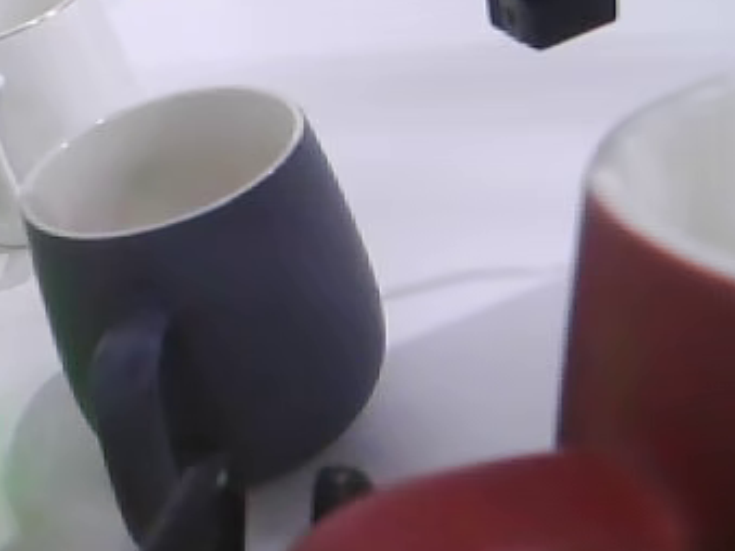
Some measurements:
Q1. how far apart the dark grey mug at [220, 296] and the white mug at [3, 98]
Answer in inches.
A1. about 7.5 in

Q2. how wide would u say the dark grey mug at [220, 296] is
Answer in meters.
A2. about 0.085 m

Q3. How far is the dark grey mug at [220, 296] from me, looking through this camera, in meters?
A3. about 0.250 m

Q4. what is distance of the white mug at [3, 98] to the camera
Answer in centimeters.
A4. about 40.4 cm

